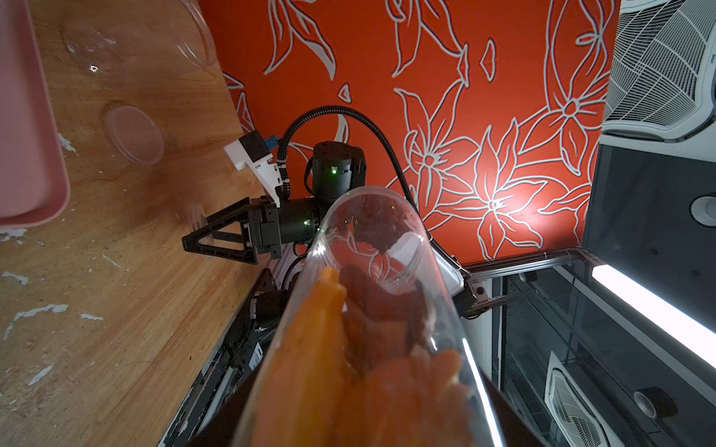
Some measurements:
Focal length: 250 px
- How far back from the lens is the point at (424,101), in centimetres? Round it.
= 66
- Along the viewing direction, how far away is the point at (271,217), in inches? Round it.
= 13
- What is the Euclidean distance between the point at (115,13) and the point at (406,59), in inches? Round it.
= 21
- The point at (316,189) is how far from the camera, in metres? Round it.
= 0.35
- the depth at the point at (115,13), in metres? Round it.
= 0.31
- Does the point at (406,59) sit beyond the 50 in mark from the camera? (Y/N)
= N
